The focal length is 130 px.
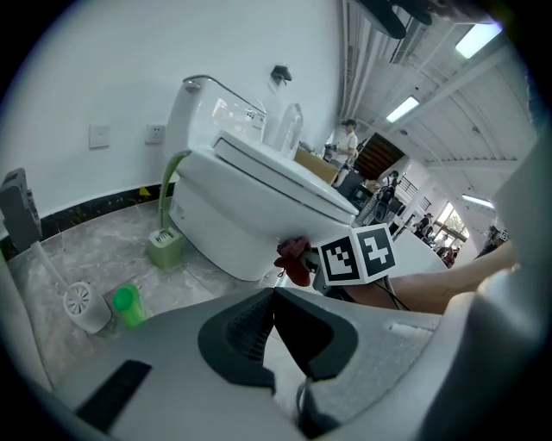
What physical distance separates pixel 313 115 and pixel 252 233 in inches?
100.29

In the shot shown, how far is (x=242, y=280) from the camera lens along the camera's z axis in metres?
0.496

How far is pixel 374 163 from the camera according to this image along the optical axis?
13.048 feet

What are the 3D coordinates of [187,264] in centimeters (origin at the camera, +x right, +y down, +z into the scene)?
(-33.9, 16.0, 43.0)

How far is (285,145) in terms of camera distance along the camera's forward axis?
1.064m

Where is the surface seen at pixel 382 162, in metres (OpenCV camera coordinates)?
(3.944, -2.273, 3.833)

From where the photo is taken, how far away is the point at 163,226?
1.146 feet

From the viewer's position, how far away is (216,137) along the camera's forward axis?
0.308 m

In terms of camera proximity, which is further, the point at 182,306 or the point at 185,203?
the point at 185,203

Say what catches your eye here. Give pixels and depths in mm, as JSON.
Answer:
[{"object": "green brush holder", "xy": [164, 245], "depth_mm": 333}, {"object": "bowl", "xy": [250, 215], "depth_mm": 297}]

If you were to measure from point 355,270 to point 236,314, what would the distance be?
129 millimetres

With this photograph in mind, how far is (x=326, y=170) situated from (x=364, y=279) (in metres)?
1.723

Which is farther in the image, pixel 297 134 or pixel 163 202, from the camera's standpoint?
pixel 297 134

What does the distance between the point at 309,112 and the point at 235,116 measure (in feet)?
6.365

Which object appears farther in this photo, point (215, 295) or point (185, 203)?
point (185, 203)

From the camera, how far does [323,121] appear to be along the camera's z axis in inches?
101.86

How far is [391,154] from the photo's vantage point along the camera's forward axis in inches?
137.25

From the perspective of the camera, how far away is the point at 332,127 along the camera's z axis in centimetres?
374.7
